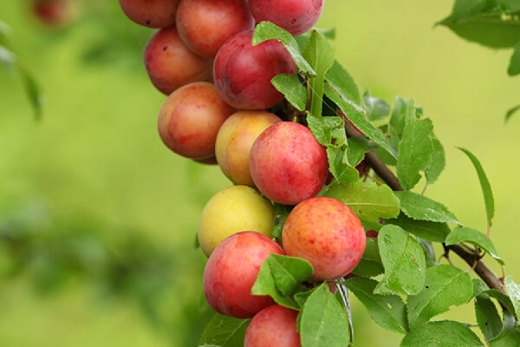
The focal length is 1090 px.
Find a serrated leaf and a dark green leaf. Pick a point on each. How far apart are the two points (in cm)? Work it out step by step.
Serrated leaf: at (320, 66), depth ≈ 44.9 cm
Dark green leaf: at (484, 186), depth ≈ 48.5 cm
Difference in the image plane ≈ 9.0 cm
Depth difference = 48.5 - 44.9 = 3.6 cm
Distance = sqrt(difference in the image plane^2 + depth difference^2) = sqrt(9.0^2 + 3.6^2) = 9.7 cm
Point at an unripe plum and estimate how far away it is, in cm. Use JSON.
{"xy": [237, 274], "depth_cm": 41.5}
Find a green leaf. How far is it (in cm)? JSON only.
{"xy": [414, 148], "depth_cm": 46.6}
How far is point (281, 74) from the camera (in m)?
0.455
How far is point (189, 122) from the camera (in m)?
0.483
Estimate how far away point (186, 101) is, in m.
0.485
